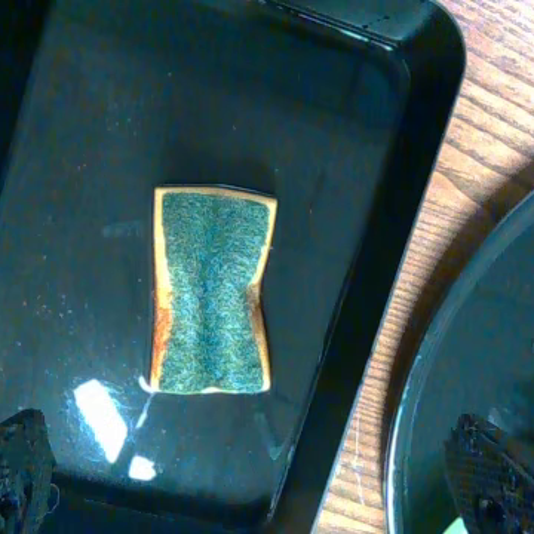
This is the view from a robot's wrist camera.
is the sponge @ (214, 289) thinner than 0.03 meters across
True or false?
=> false
